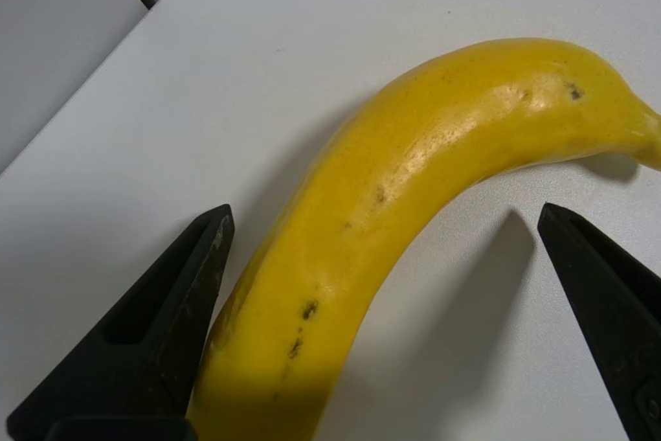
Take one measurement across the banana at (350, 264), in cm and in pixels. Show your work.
True span ≈ 13.4 cm
Opposite edges: (197, 377), (616, 71)
Apparent span = √((616 - 197)² + (377 - 71)²) = 519 px
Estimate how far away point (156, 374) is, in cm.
7.2
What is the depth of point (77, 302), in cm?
13.7
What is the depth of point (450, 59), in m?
0.11
